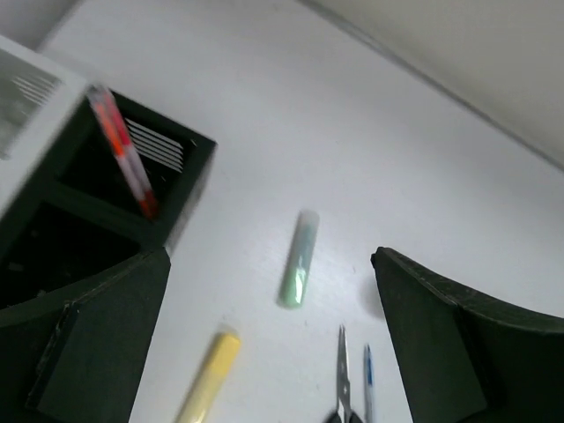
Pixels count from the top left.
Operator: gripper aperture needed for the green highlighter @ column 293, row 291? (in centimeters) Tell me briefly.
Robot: roughly 2.5 cm
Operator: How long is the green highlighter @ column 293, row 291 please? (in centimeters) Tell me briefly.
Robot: It comes to about 12.3 cm.
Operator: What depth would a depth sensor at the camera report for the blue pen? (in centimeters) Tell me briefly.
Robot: 41.6 cm, roughly.
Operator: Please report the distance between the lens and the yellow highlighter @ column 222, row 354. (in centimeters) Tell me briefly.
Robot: Roughly 36.2 cm from the viewpoint.
